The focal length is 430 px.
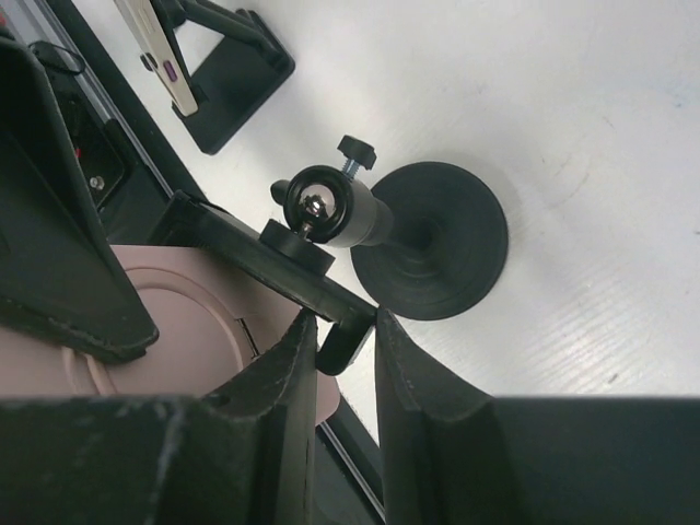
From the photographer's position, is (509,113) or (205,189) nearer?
(509,113)

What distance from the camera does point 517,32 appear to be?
287 mm

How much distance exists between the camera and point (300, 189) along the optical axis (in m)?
0.143

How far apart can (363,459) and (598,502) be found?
1.119ft

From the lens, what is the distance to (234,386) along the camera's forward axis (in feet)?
0.277

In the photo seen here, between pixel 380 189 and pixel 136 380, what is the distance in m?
0.240

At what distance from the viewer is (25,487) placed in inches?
1.19

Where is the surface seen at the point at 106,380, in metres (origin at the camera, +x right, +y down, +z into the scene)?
(-0.054, 0.025, 0.094)

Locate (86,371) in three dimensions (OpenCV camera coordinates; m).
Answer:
(-0.058, 0.023, 0.093)

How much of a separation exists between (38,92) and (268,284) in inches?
3.05

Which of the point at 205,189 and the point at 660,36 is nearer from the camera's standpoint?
the point at 660,36

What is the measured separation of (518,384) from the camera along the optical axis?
0.292 metres

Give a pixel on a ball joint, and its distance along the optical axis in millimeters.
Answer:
[329, 209], 144 millimeters

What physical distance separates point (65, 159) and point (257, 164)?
0.272 metres

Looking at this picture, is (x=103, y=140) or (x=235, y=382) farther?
(x=103, y=140)

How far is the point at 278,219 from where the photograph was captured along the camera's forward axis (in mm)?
363

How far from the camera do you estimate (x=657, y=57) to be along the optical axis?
0.847ft

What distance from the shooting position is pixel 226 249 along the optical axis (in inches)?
5.42
